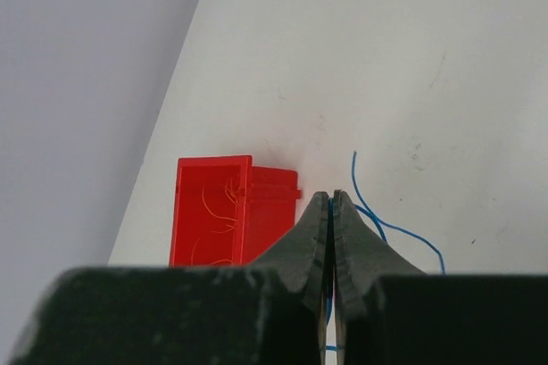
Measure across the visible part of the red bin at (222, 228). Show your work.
Real size ≈ 13.4 cm
Edges: (174, 210), (294, 210)
Size in the image = 294 - 174 = 120 px
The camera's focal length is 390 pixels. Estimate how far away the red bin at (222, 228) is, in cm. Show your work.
Distance = focal length × real size / size in the image = 390 × 13.4 / 120 = 43.5 cm
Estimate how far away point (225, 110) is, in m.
0.516
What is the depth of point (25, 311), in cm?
62.7
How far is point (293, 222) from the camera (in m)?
0.415
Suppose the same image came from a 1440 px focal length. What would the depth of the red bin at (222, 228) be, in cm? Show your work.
Distance = focal length × real size / size in the image = 1440 × 13.4 / 120 = 160.8 cm
